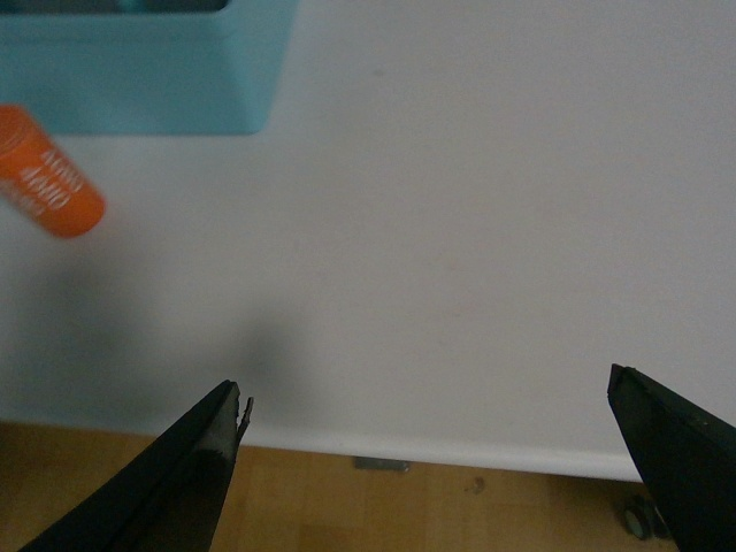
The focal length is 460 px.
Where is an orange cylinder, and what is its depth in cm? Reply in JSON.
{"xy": [41, 183], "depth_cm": 28.5}
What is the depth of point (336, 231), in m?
0.322
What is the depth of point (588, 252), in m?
0.306
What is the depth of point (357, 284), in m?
0.301
